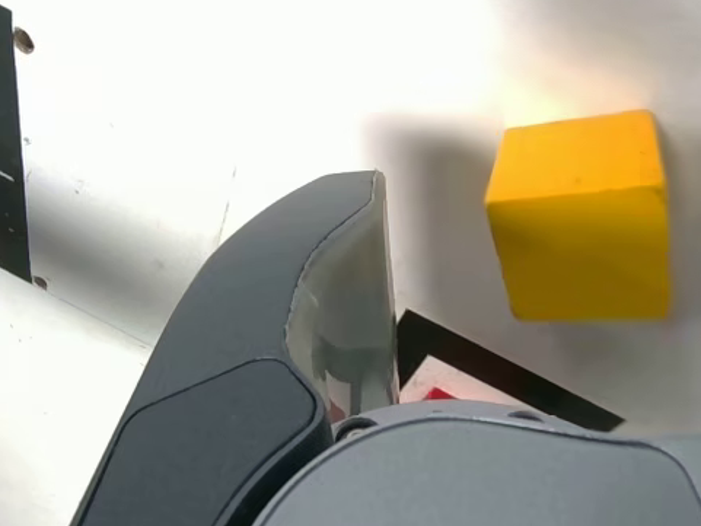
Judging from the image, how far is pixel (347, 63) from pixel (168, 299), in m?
0.153m
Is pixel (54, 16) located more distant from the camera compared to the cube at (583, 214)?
Yes
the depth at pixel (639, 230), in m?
0.126m
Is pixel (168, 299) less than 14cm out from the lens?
No
